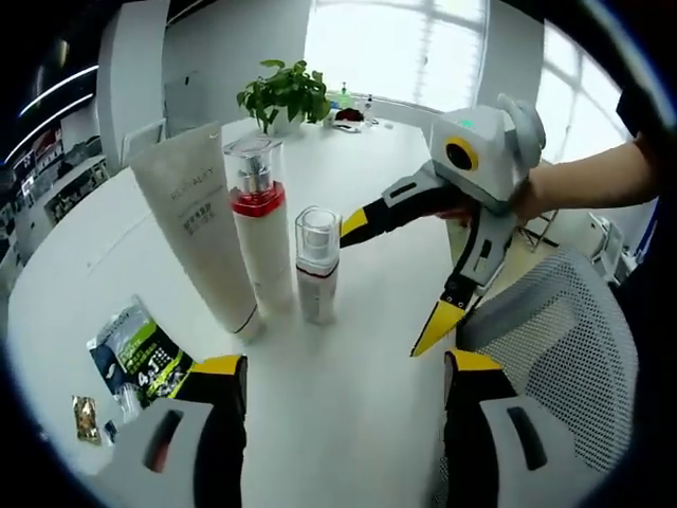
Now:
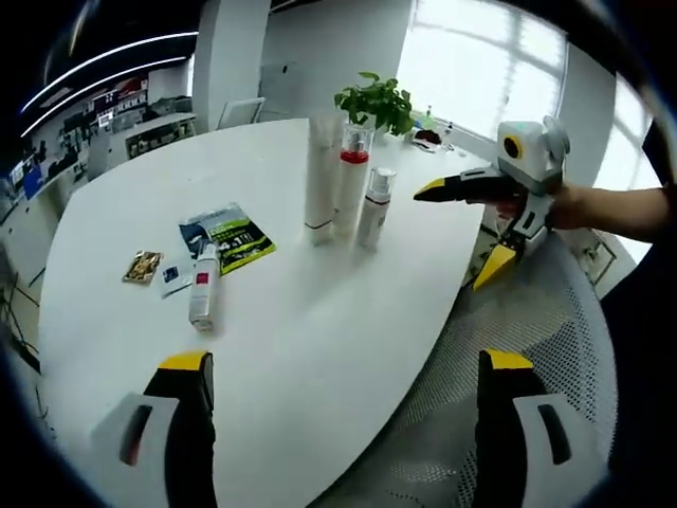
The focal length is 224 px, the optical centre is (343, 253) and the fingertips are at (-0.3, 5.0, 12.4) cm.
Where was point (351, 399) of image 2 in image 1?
out of view
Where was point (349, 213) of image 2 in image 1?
[278, 281]
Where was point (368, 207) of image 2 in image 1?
[306, 282]
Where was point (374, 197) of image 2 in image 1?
[312, 268]
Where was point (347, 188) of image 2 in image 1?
[262, 253]
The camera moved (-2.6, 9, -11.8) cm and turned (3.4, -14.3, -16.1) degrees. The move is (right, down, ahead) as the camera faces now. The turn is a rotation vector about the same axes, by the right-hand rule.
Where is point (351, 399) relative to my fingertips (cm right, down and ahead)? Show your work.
In image 1: out of view, so can't triangulate
Depth by eye: about 17.6 cm
Right of the camera: about 0.8 cm
Down from the camera: about 13.6 cm
Offset = (right, down, depth) - fingertips = (0.8, 13.6, 17.6) - (-0.3, 5.0, 12.4) = (1.1, 8.6, 5.2) cm
Between the fingers? no
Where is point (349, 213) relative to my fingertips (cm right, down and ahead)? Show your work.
In image 1: (278, 281)
Lens distortion: small
With the camera's turn undone = (278, 281) rotated by (-3.4, 14.3, 16.1) degrees = (328, 282)
Shift in y = 282 - 213 = 69 px
Pixels from centre = 282 - 253 = 29 px
Depth = (focal length * move down - pixels from centre * move ahead) / shift = (224 * 9 - 29 * (-11.8)) / 69 = (2016 - (-342.2)) / 69 = 2358.2 / 69 = 34.2 cm
Right of the camera = (x - centre x) * depth / focal length = (349 - 343) * 34.2 / 224 = 0.9 cm
Down from the camera = (y - centre y) * depth / focal length = (213 - 253) * 34.2 / 224 = -6.1 cm
Offset = (right, down, depth) - fingertips = (0.9, -6.1, 34.2) - (-0.3, 5.0, 12.4) = (1.2, -11.1, 21.8) cm
Between the fingers? no
